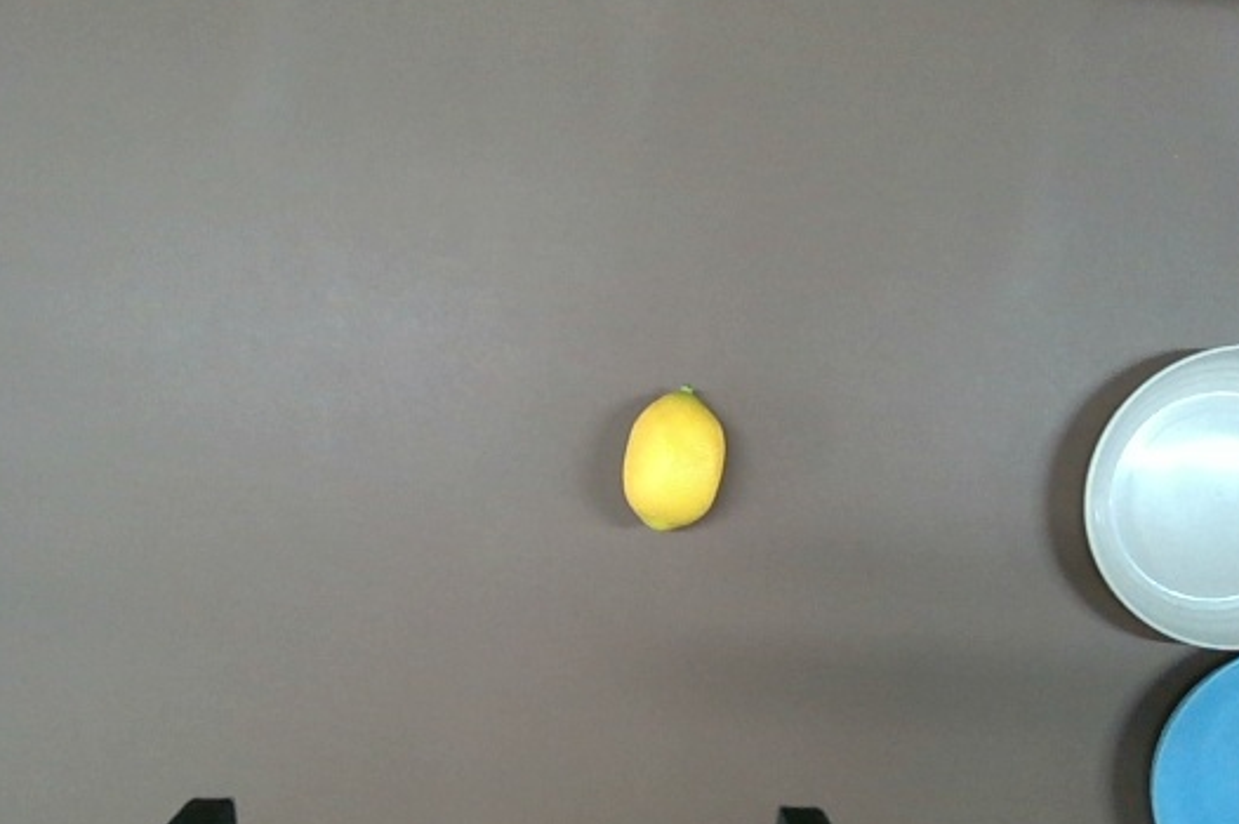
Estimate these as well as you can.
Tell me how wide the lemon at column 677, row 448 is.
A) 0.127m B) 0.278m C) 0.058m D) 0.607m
C
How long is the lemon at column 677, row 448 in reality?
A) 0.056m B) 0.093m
B
